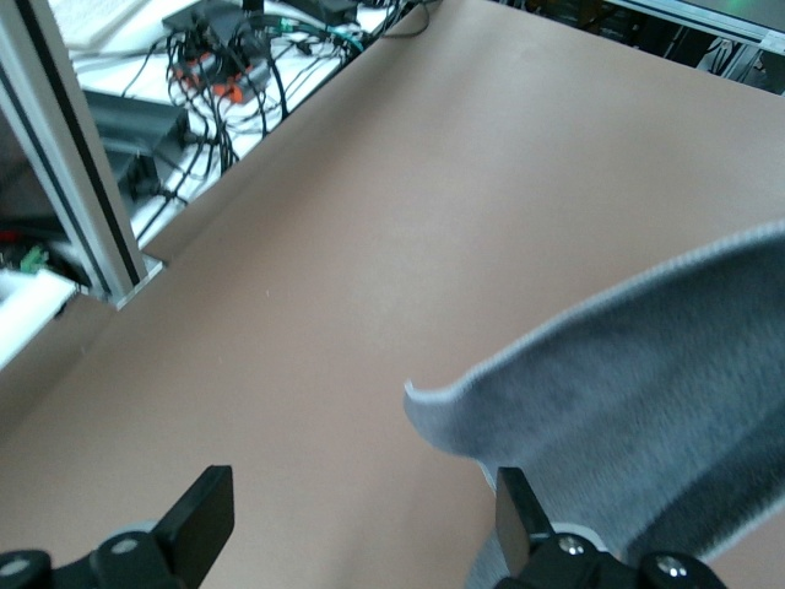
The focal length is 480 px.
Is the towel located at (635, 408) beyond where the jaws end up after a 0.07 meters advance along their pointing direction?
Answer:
No
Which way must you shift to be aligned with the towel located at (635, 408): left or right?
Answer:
Right
